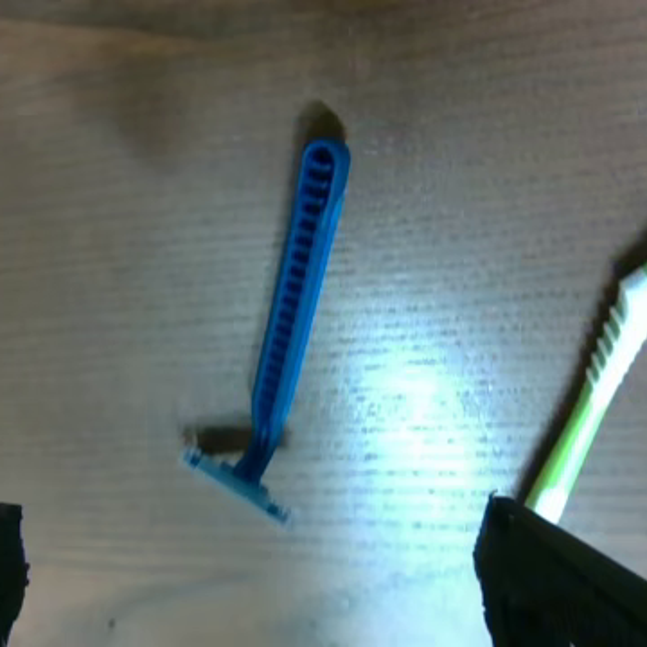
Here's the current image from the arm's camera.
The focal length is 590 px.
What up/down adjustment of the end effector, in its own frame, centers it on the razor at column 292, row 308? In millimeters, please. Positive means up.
4

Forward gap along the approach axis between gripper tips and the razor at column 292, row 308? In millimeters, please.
78

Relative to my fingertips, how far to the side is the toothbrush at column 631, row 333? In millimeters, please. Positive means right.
105

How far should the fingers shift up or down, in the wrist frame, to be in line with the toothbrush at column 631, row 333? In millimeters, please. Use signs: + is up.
2

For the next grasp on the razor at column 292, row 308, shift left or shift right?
right

